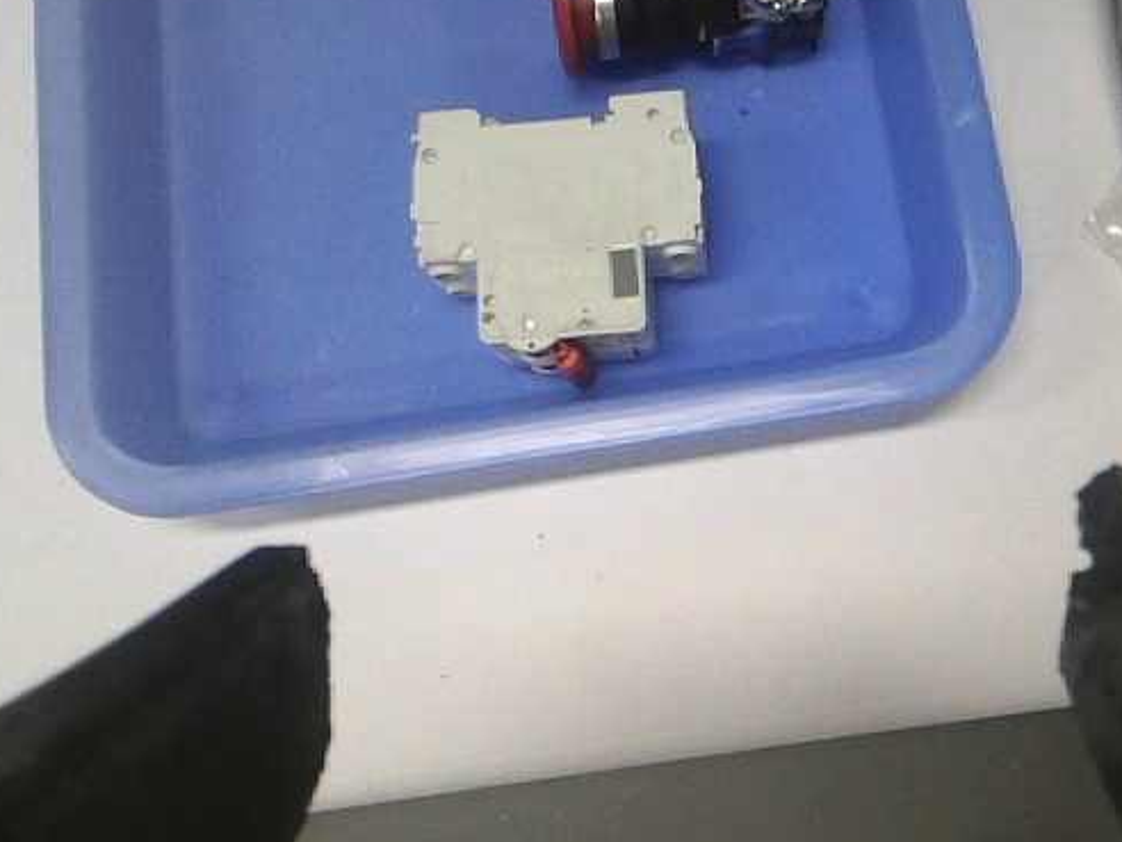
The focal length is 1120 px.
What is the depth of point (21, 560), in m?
0.324
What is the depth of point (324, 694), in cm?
10.4
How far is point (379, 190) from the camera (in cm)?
33.8
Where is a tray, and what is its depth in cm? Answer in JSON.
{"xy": [251, 17], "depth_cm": 35.1}
